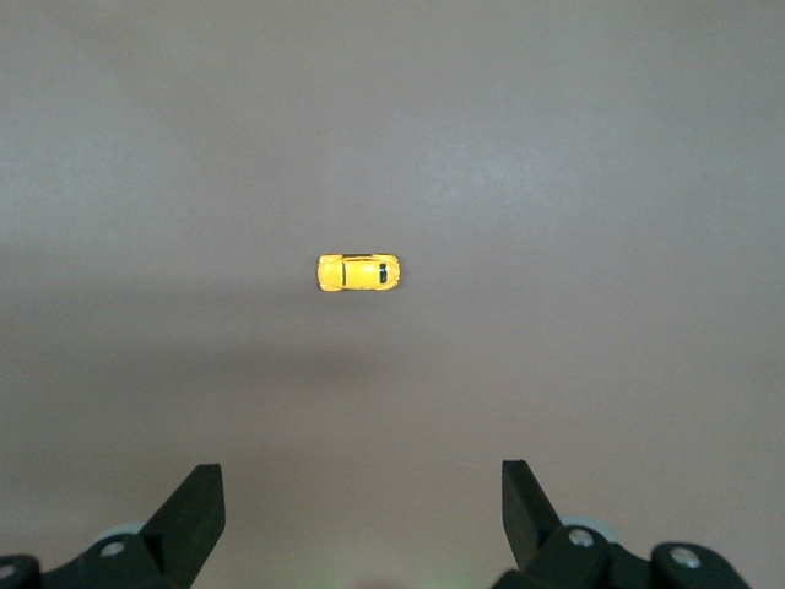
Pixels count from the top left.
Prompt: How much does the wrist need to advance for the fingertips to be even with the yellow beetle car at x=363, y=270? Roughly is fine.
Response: 43 cm

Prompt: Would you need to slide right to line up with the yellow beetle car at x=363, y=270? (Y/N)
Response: N

